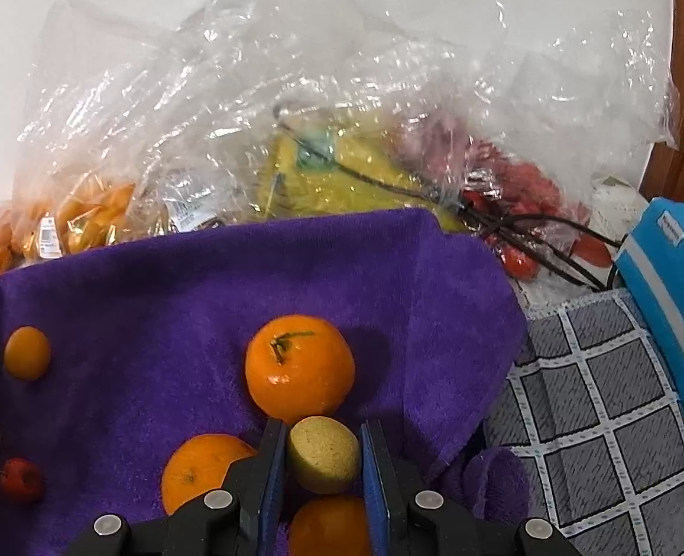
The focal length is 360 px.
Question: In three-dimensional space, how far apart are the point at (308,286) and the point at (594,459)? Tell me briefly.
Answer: About 164mm.

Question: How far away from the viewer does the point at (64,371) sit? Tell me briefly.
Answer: About 166mm.

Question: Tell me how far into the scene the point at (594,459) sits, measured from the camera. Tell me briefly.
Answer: That's 116mm.

